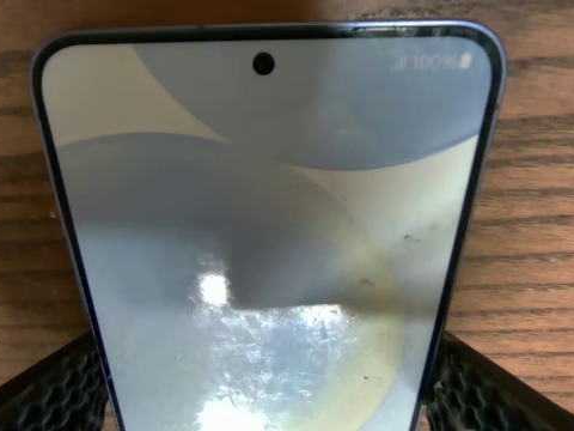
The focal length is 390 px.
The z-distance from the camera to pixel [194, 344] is 8 centimetres.
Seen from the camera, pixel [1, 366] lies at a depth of 9 centimetres.
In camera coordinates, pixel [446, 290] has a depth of 8 centimetres.
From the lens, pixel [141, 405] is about 9 centimetres away.
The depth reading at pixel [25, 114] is 7 centimetres.
